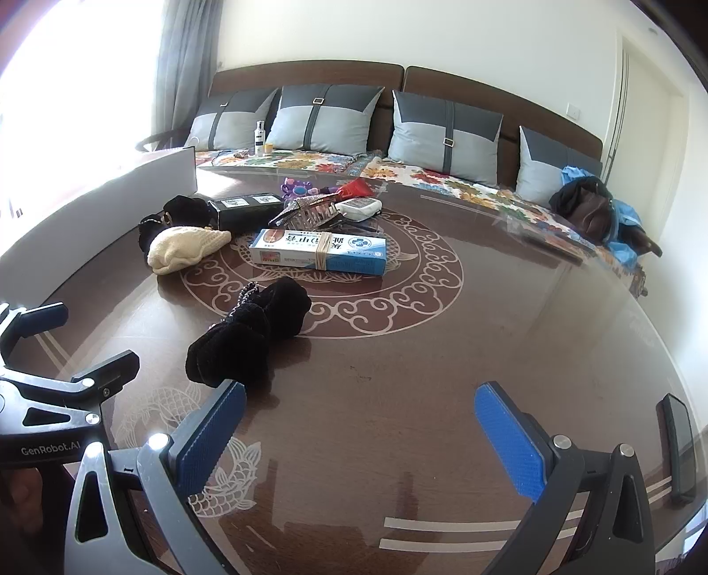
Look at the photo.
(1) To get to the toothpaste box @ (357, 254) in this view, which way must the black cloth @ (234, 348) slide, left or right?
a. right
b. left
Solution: a
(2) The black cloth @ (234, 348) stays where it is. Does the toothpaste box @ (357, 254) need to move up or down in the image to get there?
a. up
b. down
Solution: b
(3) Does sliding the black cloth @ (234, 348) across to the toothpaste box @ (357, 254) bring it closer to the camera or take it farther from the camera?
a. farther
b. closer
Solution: a
